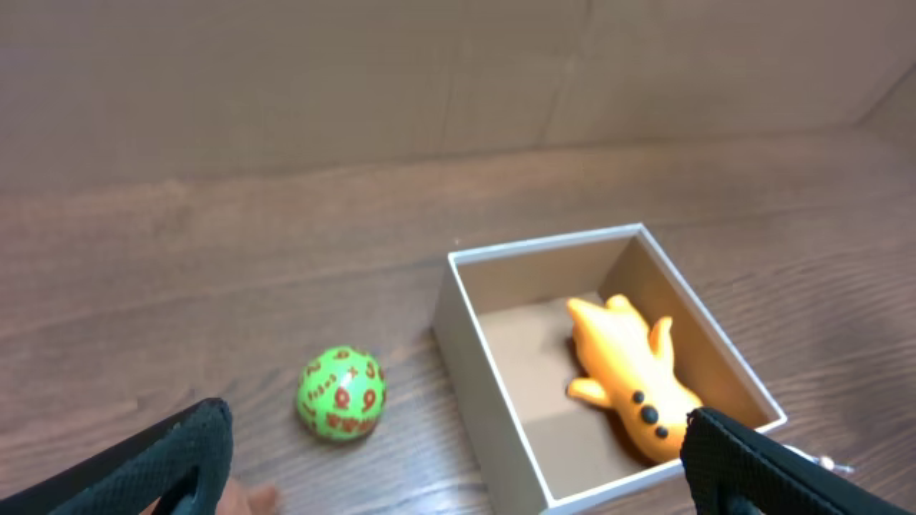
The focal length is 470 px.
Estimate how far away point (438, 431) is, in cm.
37.2
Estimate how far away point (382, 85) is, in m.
0.491
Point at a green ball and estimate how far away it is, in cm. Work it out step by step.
Location: (341, 398)
Endpoints: (341, 346), (341, 439)
Size in the image = 439 - 346 = 93 px
Real size: about 6.4 cm
Distance from the camera = focal length * real size / size in the image = 470 * 6.4 / 93 = 32.3 cm
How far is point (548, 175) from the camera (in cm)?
60.8
